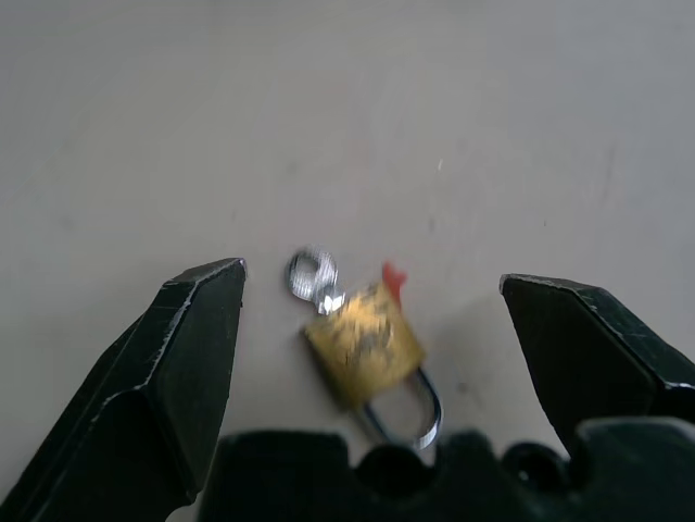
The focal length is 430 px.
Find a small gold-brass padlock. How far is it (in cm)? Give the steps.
Pixel: (367, 348)
Opposite edges: (342, 306), (390, 387)
Apparent span = √((390 − 342)² + (387 − 306)²) = 94 px
True span ≈ 2.2 cm
Depth = focal length × true span / apparent span = 430 × 2.2 / 94 = 10.1 cm
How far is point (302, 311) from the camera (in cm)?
11.0
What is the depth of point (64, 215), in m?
0.10
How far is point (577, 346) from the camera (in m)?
0.07
